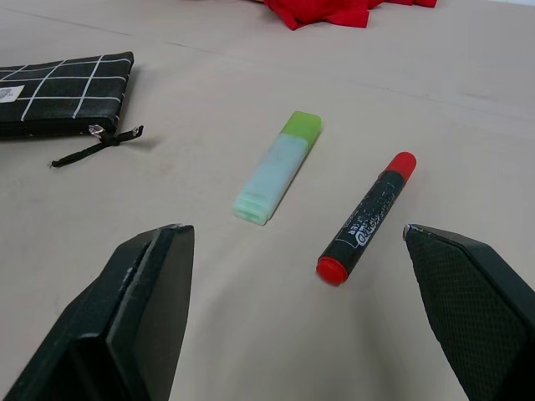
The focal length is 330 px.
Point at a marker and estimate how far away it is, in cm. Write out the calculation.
Position in the image: (368, 217)
Endpoints: (355, 209), (380, 225)
Size in pixels = sqrt((380 - 355)^2 + (225 - 209)^2) = 30 px
Physical size: about 1.7 cm
Distance = focal length * physical size / size in pixels = 330 * 1.7 / 30 = 18.7 cm
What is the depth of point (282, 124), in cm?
28.5
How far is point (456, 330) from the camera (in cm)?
7.5
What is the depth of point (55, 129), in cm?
25.7
